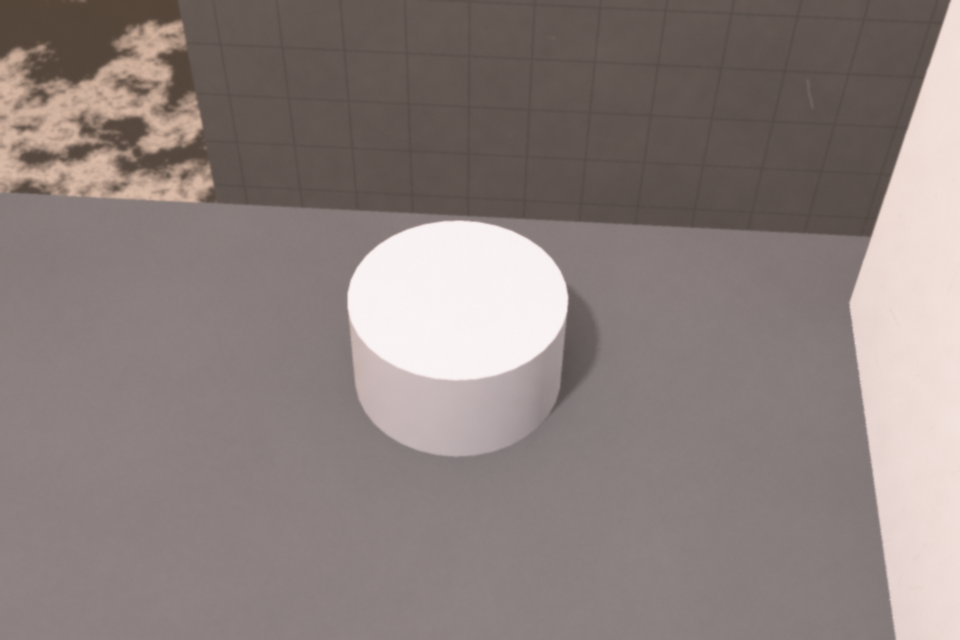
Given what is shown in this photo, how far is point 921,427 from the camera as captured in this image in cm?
19.1

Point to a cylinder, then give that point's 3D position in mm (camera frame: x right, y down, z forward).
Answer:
[457, 337], at (-4, 3, 209)

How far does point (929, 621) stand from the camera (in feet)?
0.589

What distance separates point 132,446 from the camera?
0.219 metres

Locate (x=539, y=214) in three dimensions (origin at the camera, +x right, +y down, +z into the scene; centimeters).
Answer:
(3.5, -6.2, 72.9)

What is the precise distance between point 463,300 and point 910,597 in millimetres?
87

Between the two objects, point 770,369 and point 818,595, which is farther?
point 770,369

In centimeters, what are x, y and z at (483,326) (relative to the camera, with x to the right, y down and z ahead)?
(0.1, 0.1, 21.1)

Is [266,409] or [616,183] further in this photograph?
[616,183]

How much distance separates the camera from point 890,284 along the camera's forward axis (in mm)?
216

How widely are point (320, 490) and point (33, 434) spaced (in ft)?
0.175

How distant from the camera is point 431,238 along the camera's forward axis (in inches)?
8.88

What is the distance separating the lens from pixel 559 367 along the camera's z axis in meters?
0.221

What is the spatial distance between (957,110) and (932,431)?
0.049m

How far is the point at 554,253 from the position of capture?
0.253 metres

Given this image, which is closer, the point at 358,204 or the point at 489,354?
the point at 489,354

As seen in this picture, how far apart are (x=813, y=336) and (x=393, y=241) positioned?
0.273 feet

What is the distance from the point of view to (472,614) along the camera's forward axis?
197mm
